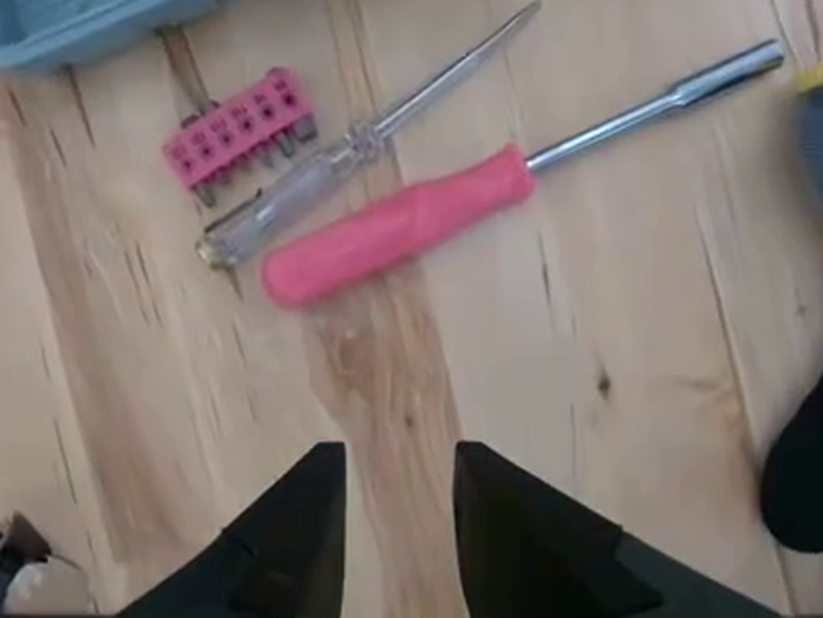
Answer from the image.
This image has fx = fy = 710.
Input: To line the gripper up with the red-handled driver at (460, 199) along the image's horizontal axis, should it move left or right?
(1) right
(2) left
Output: (1)
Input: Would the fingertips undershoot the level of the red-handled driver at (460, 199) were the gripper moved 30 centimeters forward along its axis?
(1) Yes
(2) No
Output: (2)
